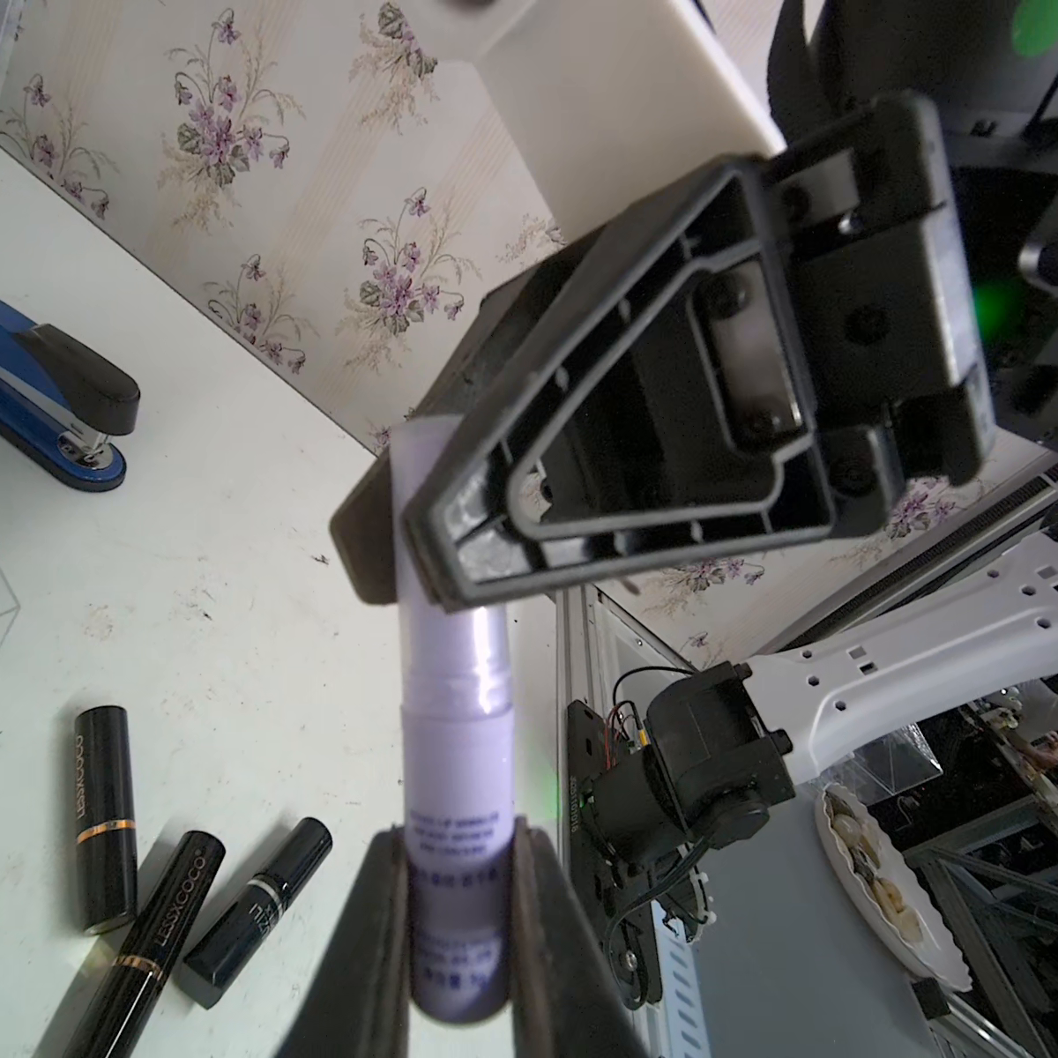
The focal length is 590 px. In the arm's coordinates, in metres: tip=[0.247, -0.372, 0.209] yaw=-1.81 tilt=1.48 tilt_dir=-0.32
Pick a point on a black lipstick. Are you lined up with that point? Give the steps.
Black lipstick: pixel (249, 920)
Going straight down, the gripper lands at: (466, 857)
Gap right in the picture ≈ 0.037 m (measured in the arm's xy plane; from this camera angle, the point appears left of the landing spot)
Gap up in the picture ≈ 0.066 m (measured in the arm's xy plane; from this camera angle, the point appears below the landing spot)
Picture right, in the arm's axes = (cos(yaw), sin(yaw)) = (cos(-1.81), sin(-1.81)) = (-0.237, -0.972)
Picture up, in the arm's axes = (-sin(yaw), cos(yaw)) = (0.972, -0.237)
Move = gap right · picture right + gap up · picture up = 0.037 · (-0.237, -0.972) + 0.066 · (0.972, -0.237) = (0.055, -0.052) m
Goal = tip + move = (0.247, -0.372) + (0.055, -0.052) = (0.302, -0.424) m
Distance to move = √(0.055² + (-0.052)²) = 0.076 m
Lined up (within 0.02 m)? 0.076 ≥ 0.02, so no
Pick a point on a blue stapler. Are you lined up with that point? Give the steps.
Blue stapler: pixel (55, 398)
Going straight down, the gripper lands at: (466, 857)
Gap right in the picture ≈ -0.149 m
Gap up in the picture ≈ 0.246 m
Picture right, in the arm's axes = (cos(yaw), sin(yaw)) = (cos(-1.81), sin(-1.81)) = (-0.237, -0.972)
Picture up, in the arm's axes = (-sin(yaw), cos(yaw)) = (0.972, -0.237)
Move = gap right · picture right + gap up · picture up = -0.149 · (-0.237, -0.972) + 0.246 · (0.972, -0.237) = (0.274, 0.087) m
Goal = tip + move = (0.247, -0.372) + (0.274, 0.087) = (0.521, -0.285) m
Distance to move = √(0.274² + 0.087²) = 0.287 m
Lined up (within 0.02 m)? 0.287 ≥ 0.02, so no
